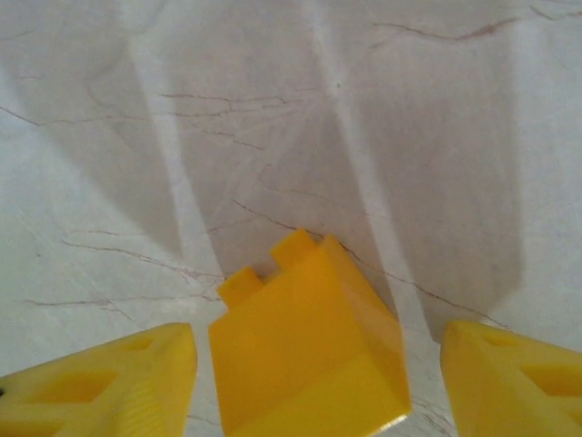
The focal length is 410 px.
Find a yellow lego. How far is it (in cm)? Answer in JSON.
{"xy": [308, 343], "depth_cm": 7.0}
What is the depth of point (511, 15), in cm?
8.5
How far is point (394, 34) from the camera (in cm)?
8.9
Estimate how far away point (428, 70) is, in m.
0.089
